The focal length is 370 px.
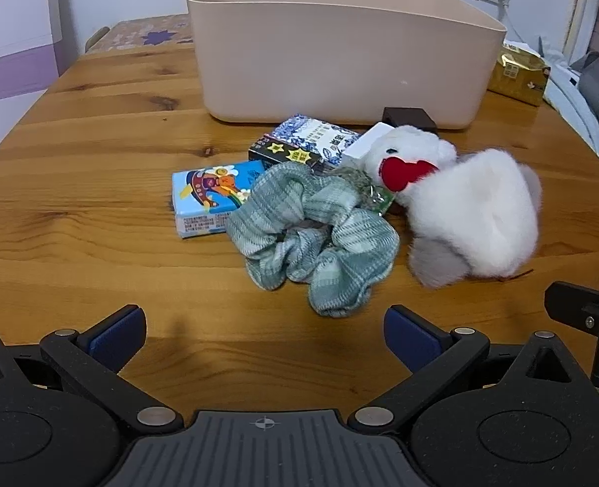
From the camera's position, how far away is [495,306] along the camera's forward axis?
0.707ft

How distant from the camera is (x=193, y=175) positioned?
24.1cm

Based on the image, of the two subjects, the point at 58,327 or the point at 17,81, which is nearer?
the point at 58,327

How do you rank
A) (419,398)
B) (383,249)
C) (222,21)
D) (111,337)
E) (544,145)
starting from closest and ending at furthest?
(419,398), (111,337), (383,249), (222,21), (544,145)

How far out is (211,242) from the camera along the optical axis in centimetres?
23.5

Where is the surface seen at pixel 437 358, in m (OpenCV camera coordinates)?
(0.035, 0.029, 0.086)

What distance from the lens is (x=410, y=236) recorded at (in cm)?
25.0

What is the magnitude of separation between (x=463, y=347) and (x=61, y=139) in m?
0.378

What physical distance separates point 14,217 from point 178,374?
0.198 m

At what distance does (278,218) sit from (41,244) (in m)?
0.178

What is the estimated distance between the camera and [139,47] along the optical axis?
47.1 cm

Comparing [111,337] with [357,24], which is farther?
[357,24]

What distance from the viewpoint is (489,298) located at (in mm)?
220

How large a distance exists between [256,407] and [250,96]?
242mm

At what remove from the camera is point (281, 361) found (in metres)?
0.187

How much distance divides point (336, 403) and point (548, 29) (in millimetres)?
998

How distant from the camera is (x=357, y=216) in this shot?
0.183 metres

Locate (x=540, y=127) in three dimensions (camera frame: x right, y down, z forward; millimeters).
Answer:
(321, -143, 392)

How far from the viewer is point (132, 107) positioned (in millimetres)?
346

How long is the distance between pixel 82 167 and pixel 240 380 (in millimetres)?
230

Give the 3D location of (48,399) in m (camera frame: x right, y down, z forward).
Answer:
(-0.049, 0.032, 0.056)

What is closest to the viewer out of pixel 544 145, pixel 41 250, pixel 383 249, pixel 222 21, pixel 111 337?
pixel 111 337

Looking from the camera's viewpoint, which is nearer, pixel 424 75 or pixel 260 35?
pixel 260 35
